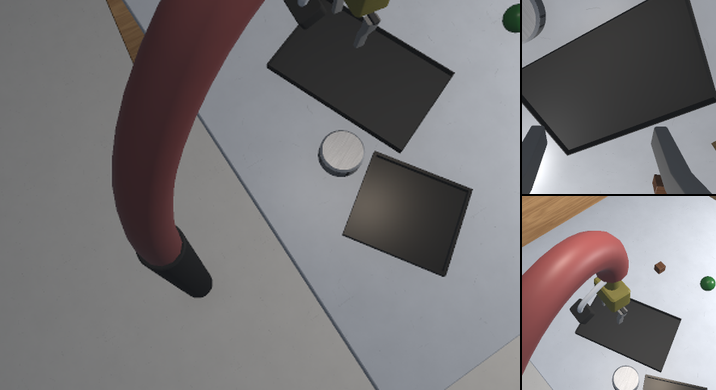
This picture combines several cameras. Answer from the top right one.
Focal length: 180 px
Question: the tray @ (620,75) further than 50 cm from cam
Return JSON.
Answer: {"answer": false}

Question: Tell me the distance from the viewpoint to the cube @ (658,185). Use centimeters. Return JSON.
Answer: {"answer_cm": 43.8}

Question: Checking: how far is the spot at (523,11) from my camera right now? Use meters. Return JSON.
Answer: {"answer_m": 0.228}

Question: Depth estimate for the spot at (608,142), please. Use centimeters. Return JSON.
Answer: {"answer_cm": 40.4}

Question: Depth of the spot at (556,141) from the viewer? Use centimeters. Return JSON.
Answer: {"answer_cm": 37.8}

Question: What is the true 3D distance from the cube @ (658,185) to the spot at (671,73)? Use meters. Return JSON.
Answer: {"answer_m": 0.267}

